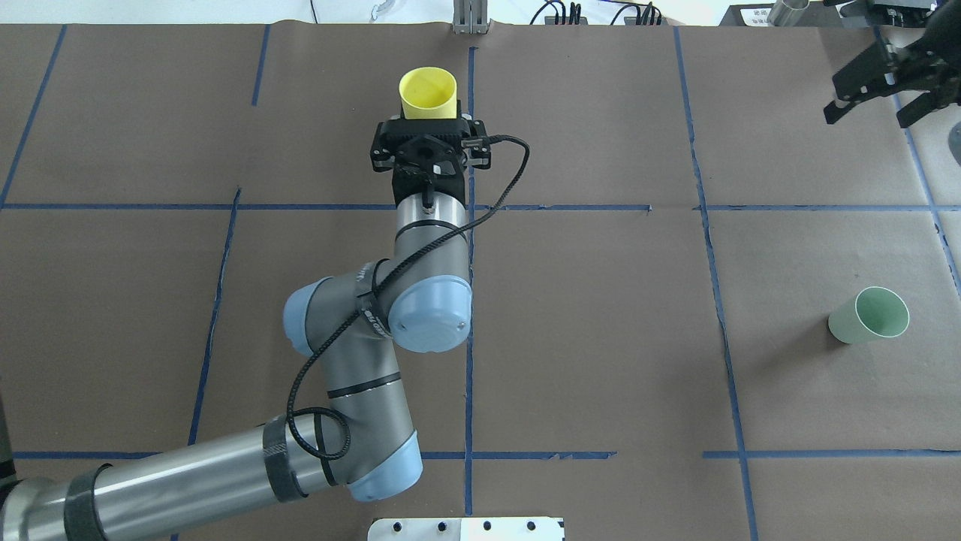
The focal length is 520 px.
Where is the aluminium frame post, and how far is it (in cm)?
(470, 16), 99.3 cm
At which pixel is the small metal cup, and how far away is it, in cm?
(784, 13), 107.4 cm
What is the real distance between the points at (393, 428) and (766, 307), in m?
0.636
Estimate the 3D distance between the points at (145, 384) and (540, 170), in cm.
71.4
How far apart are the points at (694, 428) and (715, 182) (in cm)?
42.2
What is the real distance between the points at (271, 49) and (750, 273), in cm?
95.7
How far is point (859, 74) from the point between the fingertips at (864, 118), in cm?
10.2
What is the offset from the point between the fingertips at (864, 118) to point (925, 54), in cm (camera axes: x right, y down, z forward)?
-2.1, -2.8, -10.6
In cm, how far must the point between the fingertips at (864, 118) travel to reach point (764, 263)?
32.0
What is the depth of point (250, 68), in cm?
99.5
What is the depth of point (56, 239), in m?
0.866
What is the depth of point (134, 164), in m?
0.924
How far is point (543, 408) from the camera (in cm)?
78.3
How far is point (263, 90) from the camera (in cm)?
97.3
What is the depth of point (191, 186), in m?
0.903
